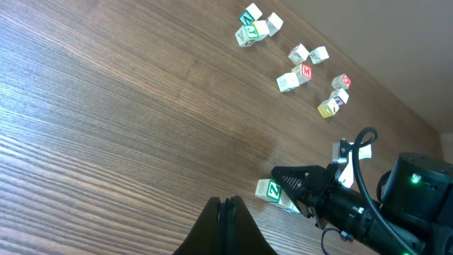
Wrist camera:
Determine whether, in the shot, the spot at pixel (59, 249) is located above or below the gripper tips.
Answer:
below
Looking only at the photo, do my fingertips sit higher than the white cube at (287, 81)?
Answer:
no
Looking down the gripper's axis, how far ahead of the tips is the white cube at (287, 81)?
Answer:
38.3 centimeters
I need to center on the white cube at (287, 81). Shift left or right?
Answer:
right
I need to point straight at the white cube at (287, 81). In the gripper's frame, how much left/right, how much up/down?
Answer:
12.0 centimeters right, 4.5 centimeters down
